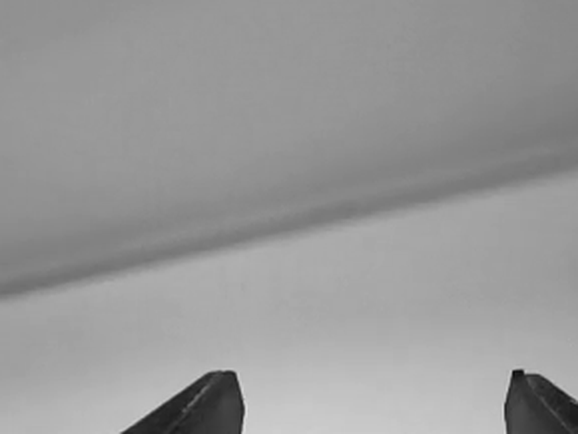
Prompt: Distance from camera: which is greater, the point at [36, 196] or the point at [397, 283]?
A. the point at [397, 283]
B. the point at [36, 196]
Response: B

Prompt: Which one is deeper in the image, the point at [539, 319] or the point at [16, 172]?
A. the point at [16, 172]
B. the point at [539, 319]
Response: A

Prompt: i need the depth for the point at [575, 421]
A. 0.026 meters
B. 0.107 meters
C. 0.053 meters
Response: B

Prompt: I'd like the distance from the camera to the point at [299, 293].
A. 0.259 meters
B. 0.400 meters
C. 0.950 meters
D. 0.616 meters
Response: D

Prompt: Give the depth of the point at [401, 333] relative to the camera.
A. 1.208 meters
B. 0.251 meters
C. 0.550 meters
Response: C

